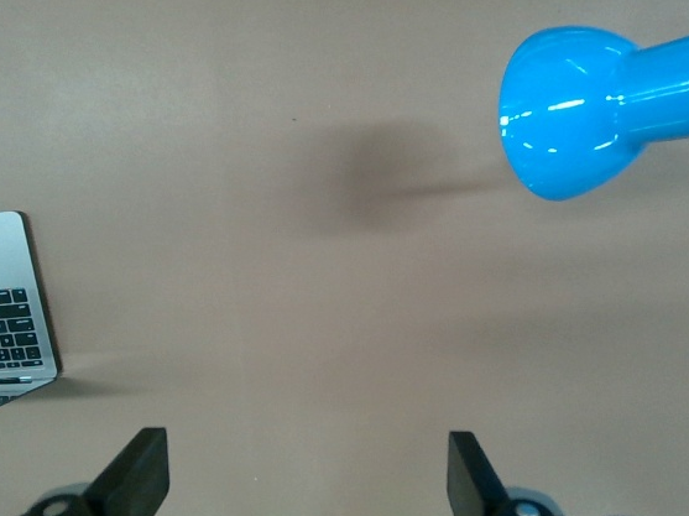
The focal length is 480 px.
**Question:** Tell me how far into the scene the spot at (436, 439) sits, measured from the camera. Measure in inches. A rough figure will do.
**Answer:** 25 inches.

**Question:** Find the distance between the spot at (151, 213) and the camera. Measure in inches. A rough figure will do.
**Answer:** 22 inches.

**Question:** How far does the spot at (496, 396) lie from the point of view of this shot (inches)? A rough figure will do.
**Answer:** 24 inches.

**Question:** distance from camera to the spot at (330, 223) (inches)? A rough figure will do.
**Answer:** 22 inches.

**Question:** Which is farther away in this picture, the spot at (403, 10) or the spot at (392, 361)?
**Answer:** The spot at (392, 361).

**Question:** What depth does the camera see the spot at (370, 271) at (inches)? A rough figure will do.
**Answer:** 23 inches.

